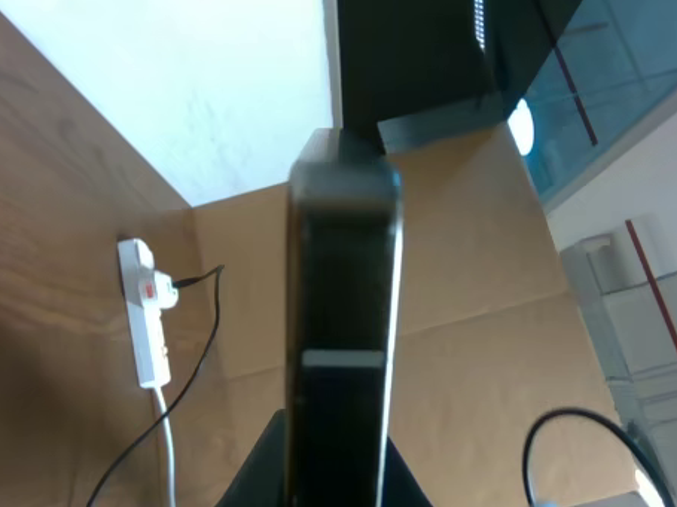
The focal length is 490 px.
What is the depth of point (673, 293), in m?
3.010
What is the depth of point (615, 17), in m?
2.357
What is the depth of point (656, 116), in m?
1.525
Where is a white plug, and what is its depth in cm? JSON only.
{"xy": [151, 292], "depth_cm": 64.3}
